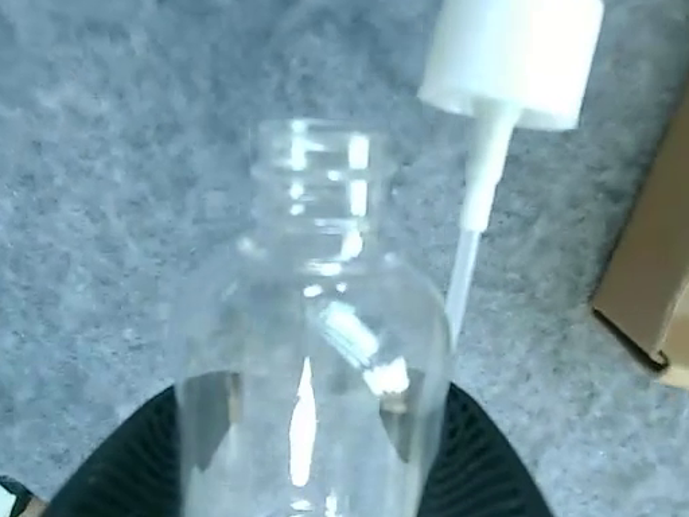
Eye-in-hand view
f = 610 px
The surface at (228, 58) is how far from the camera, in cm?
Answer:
16.8cm
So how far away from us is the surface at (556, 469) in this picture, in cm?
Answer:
21.5cm
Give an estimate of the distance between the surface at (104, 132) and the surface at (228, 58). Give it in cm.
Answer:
4.1cm
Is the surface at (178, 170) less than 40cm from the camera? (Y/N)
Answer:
Y
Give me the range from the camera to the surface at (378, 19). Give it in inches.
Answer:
6.6in
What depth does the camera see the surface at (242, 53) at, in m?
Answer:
0.167m
